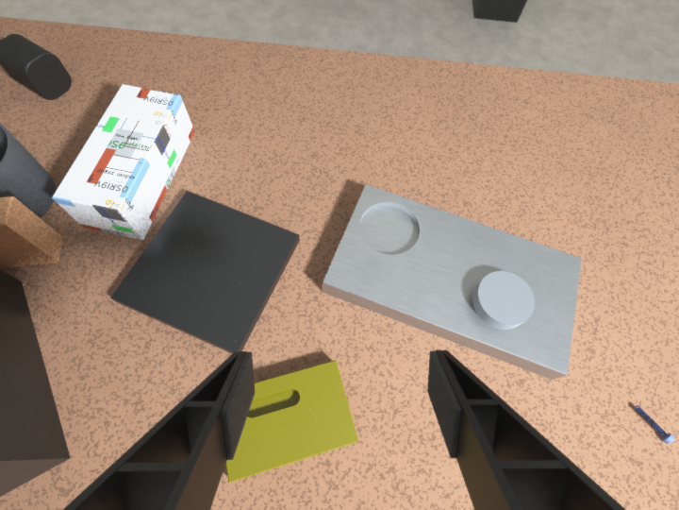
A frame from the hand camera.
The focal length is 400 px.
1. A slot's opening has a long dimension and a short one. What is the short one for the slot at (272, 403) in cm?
0.9
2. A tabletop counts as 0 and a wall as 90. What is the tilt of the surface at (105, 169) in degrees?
0
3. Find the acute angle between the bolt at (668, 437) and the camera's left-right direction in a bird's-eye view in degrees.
52
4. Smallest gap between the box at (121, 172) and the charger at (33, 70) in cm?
7.1
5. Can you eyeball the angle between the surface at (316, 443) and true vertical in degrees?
90
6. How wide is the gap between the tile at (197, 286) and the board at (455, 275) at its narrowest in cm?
2.8
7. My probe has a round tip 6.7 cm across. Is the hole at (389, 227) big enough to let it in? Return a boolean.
false
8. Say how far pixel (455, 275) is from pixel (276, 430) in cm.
13.8
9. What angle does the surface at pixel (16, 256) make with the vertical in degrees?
0
